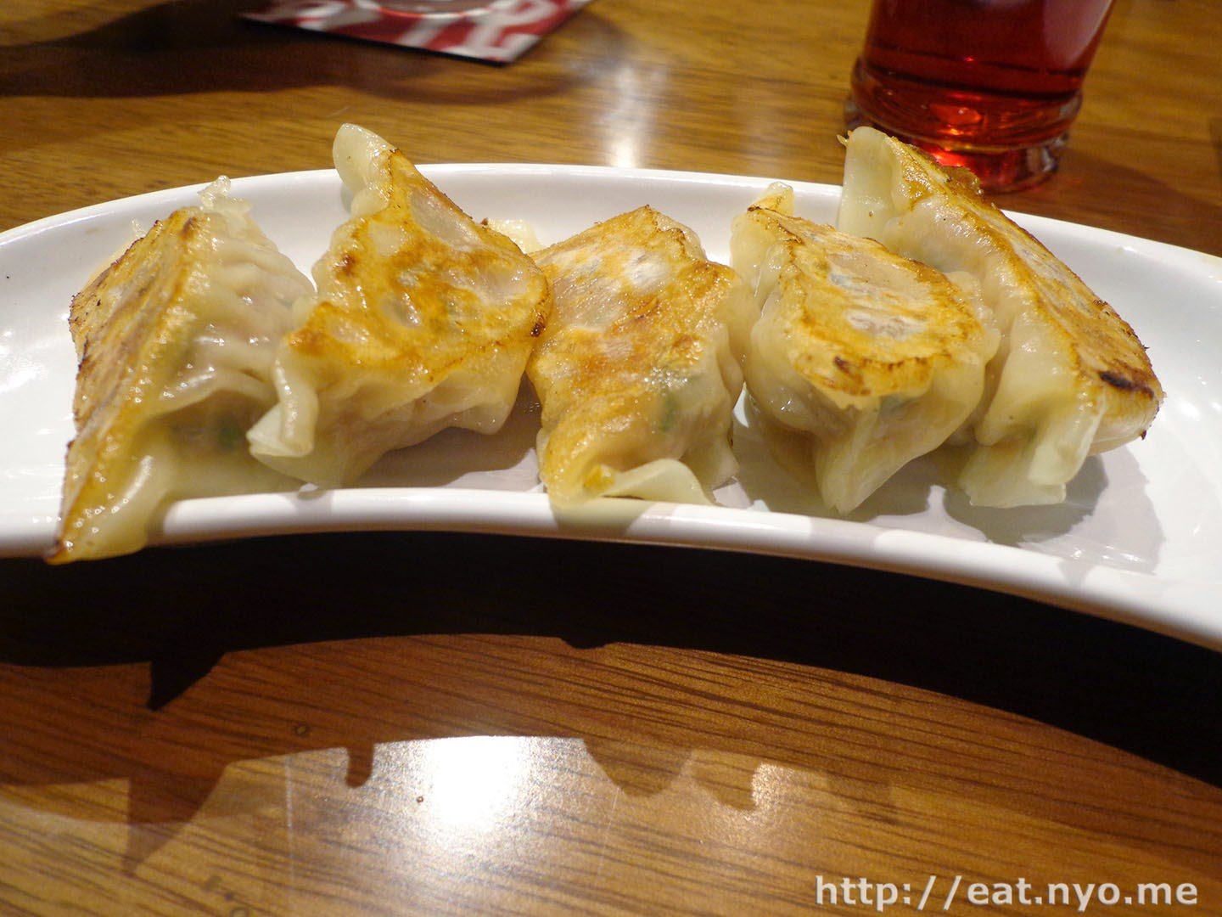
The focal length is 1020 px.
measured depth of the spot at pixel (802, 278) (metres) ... 0.199
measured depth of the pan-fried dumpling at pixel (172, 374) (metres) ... 0.184
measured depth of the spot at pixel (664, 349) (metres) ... 0.196
